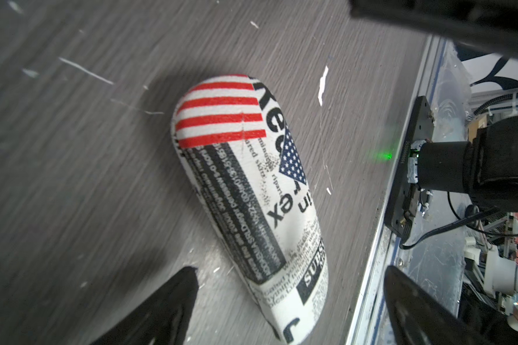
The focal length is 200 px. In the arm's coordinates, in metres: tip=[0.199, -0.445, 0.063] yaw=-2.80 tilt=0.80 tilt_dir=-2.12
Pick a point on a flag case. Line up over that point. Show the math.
Flag case: pixel (249, 188)
Going straight down, the gripper lands at: (278, 273)
Offset right in the picture ≈ -0.016 m
Offset up in the picture ≈ 0.042 m
Picture right, in the arm's axes = (cos(yaw), sin(yaw)) = (cos(-2.80), sin(-2.80)) = (-0.942, -0.335)
Picture up, in the arm's axes = (-sin(yaw), cos(yaw)) = (0.335, -0.942)
Move = offset right * picture right + offset up * picture up = -0.016 * (-0.942, -0.335) + 0.042 * (0.335, -0.942) = (0.029, -0.034) m
New position = tip + move = (0.199, -0.445) + (0.029, -0.034) = (0.228, -0.479) m
Distance to move = sqrt(0.029^2 + (-0.034)^2) = 0.045 m
Lined up before the move (within 0.02 m)? 0.045 >= 0.02, so no
